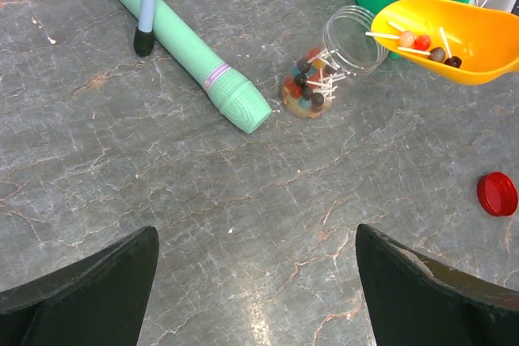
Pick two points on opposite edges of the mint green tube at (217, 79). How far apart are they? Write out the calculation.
Physical size ≈ 15.0 cm
Edges: (153, 21), (262, 121)
Size in pixels = sqrt((262 - 153)^2 + (121 - 21)^2) = 148 px
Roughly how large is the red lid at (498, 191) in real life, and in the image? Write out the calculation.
Physical size ≈ 6.2 cm
Edges: (498, 172), (498, 215)
Size in pixels = 215 - 172 = 43 px
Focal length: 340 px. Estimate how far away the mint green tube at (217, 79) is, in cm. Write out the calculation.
Depth = focal length * physical size / size in pixels = 340 * 15.0 / 148 = 34.5 cm
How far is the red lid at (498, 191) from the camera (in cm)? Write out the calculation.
Depth = focal length * physical size / size in pixels = 340 * 6.2 / 43 = 49.0 cm
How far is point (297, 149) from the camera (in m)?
0.397
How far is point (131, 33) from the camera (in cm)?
36.1
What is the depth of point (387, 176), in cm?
43.2
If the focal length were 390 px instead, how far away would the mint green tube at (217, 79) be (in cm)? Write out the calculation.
Depth = focal length * physical size / size in pixels = 390 * 15.0 / 148 = 39.5 cm
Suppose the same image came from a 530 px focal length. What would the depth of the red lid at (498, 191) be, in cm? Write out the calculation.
Depth = focal length * physical size / size in pixels = 530 * 6.2 / 43 = 76.4 cm
